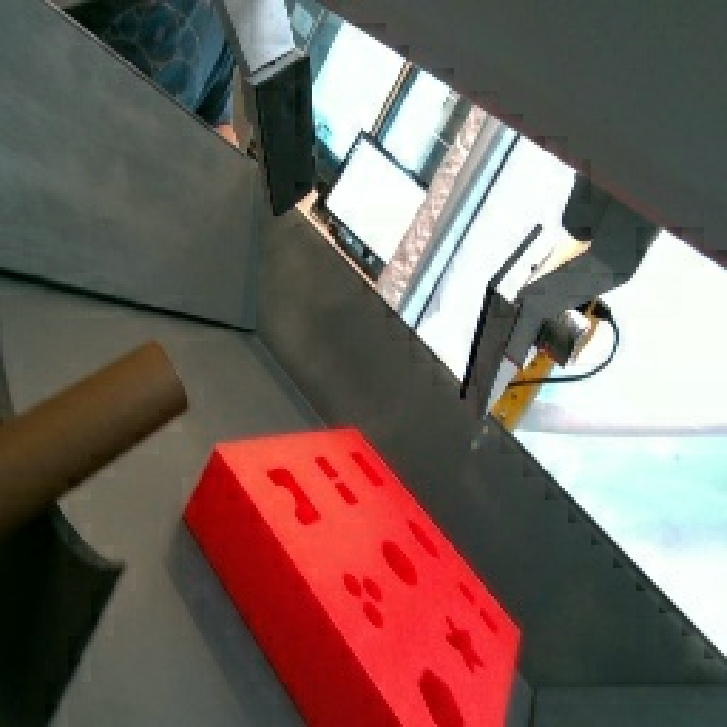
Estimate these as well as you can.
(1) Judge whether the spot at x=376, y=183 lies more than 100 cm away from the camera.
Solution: yes
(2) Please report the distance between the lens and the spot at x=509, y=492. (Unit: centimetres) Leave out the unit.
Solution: 52.1
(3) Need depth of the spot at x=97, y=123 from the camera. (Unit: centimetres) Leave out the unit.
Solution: 45.1
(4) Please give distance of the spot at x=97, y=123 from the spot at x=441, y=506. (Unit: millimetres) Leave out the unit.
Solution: 494
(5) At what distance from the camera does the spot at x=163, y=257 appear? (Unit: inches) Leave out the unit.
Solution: 20.1
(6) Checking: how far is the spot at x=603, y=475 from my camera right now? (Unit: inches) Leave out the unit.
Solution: 21.8
